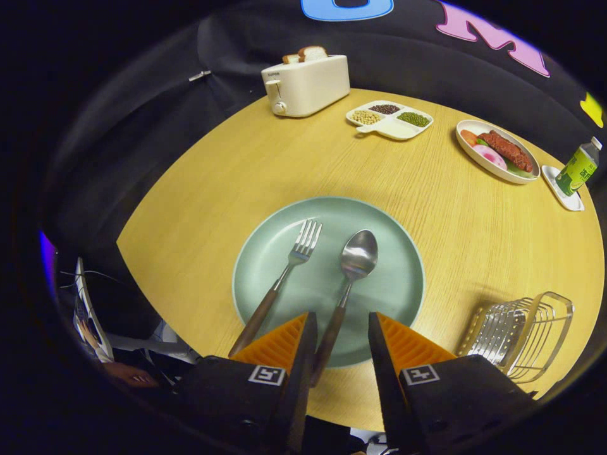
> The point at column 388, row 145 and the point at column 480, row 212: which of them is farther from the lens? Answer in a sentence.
I'd go with the point at column 388, row 145.
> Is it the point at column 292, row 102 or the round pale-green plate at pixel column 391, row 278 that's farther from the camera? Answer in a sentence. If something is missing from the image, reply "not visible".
The point at column 292, row 102 lies farther out.
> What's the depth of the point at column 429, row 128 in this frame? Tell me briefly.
About 32 centimetres from the camera.
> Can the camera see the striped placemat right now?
No
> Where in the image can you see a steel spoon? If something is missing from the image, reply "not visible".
column 350, row 278
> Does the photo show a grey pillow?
No
